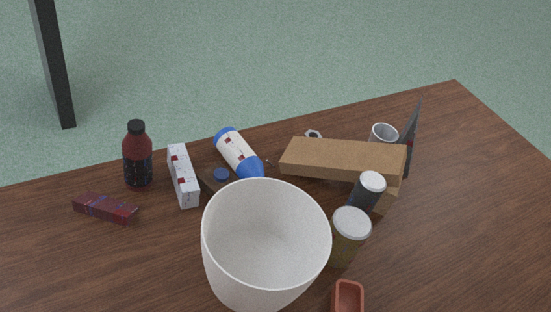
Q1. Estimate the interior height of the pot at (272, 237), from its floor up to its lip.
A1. 132 mm

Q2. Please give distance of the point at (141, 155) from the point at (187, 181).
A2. 101 mm

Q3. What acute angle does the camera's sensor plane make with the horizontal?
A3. 45°

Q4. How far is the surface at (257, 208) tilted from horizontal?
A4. 80°

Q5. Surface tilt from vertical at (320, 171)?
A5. 0°

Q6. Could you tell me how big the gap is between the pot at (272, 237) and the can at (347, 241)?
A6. 28 mm

